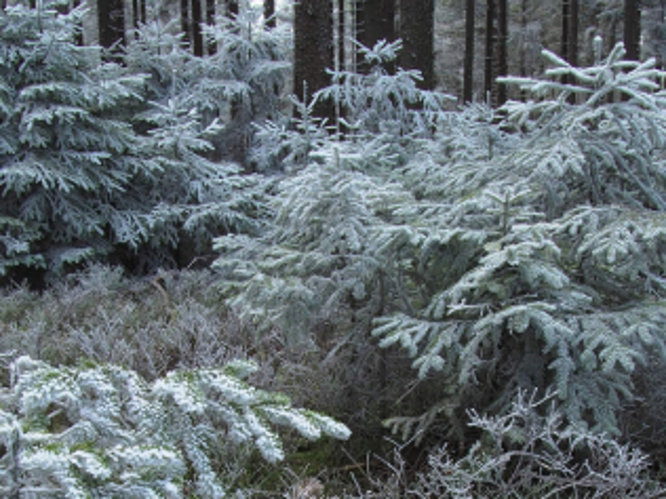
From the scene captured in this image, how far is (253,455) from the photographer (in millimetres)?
4264

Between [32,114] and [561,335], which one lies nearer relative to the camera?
[561,335]

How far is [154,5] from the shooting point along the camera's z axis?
1346 inches

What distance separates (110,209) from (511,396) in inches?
236

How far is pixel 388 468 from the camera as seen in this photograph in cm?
391

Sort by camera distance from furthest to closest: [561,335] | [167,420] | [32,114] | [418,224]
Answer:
[32,114] → [418,224] → [561,335] → [167,420]

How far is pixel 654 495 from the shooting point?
326cm

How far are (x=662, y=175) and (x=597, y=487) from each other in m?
1.64

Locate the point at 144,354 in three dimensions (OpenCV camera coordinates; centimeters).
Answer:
(-122, 69, 530)

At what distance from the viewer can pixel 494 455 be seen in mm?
3543

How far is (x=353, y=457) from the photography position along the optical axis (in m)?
4.24

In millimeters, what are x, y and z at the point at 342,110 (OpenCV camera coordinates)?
(114, -1618, 10005)

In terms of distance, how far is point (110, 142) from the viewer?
8.84m

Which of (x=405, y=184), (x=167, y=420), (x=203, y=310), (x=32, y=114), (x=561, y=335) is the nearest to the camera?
(x=167, y=420)

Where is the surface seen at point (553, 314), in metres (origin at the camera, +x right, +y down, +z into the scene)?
(1.00, 0.31, 3.74)

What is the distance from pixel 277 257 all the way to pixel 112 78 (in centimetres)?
572

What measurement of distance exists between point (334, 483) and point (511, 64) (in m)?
34.0

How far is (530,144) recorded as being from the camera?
4.28 meters

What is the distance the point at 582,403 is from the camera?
362 cm

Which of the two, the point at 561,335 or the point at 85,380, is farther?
the point at 561,335

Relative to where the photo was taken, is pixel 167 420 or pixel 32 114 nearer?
pixel 167 420

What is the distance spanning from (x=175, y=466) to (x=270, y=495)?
2.33 metres

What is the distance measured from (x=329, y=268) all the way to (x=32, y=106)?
5.14 metres
